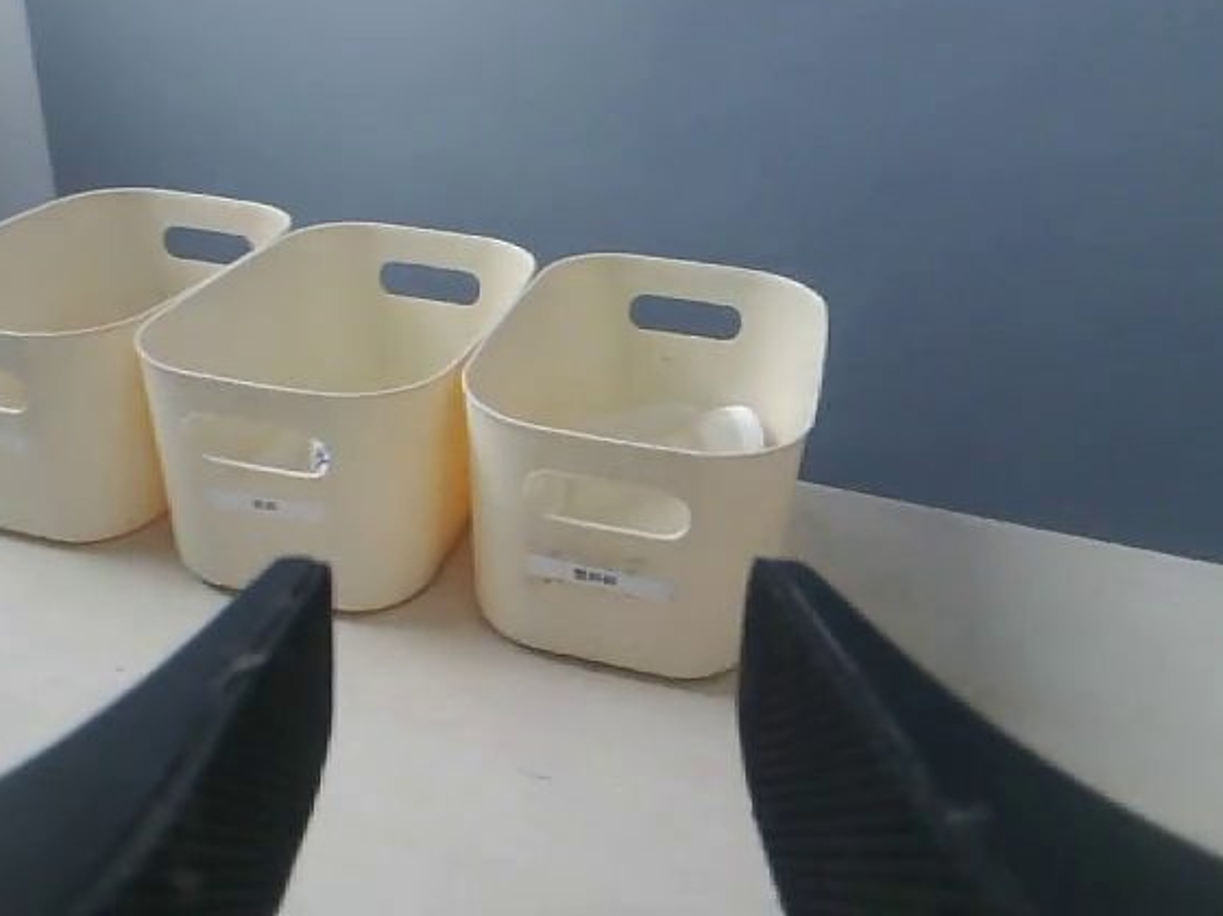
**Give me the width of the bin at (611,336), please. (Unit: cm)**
15.6

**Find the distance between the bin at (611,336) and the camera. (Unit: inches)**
28.6

